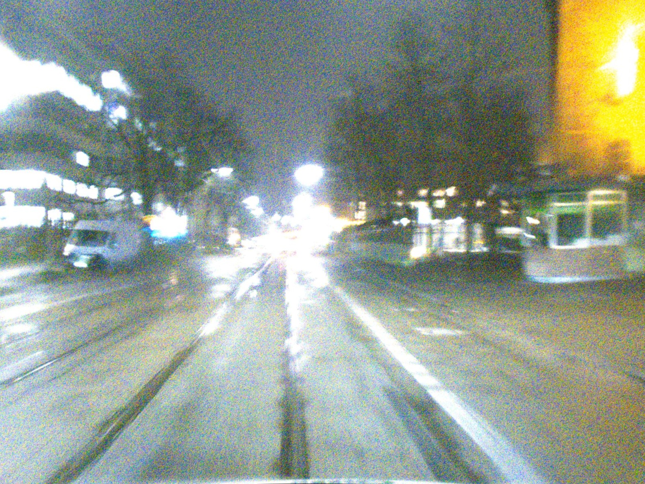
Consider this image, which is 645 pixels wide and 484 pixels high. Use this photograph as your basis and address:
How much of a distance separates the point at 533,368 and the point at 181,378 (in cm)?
428

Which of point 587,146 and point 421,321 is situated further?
point 587,146

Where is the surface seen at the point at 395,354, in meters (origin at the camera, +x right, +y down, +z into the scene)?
(1.00, 1.46, 8.88)

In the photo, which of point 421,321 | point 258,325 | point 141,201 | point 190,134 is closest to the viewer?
point 258,325

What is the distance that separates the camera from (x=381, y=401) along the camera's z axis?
642cm

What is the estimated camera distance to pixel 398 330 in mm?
11278

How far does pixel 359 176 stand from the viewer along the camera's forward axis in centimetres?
5603

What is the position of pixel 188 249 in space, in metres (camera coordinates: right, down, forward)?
(-12.50, 0.70, 60.61)

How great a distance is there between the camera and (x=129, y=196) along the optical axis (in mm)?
38854

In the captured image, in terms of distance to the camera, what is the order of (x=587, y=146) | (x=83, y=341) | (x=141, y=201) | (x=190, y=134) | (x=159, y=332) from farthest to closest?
(x=190, y=134), (x=141, y=201), (x=587, y=146), (x=159, y=332), (x=83, y=341)

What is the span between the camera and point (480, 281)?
23.7 m

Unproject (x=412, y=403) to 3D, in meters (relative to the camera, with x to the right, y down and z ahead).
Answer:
(0.88, 1.49, 6.37)

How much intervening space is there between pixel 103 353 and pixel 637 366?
7034mm

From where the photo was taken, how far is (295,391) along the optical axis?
6.97 meters

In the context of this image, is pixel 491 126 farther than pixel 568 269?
Yes

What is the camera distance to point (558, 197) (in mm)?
21049

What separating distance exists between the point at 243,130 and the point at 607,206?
28.9 m

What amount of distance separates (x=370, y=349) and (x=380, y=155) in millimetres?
46106

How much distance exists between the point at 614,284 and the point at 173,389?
1630 centimetres

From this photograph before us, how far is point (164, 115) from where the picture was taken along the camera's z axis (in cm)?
4181

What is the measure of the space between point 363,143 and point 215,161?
38.7ft

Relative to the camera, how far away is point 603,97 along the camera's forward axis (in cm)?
2366

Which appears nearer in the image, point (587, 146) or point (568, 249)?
point (568, 249)
